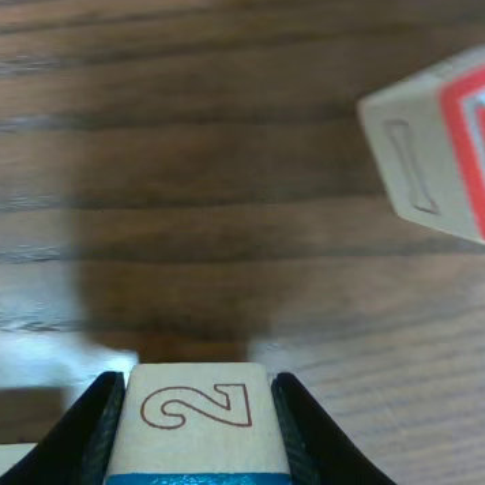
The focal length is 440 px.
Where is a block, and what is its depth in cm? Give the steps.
Location: (198, 436)
Edges: (119, 424), (278, 424)
Size in pixels = 278 - 119 = 159 px
Physical size ≈ 2.8 cm
Distance = focal length * physical size / size in pixels = 440 * 2.8 / 159 = 7.7 cm
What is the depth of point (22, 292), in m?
0.104
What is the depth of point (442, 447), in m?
0.120
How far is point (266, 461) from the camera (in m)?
0.071
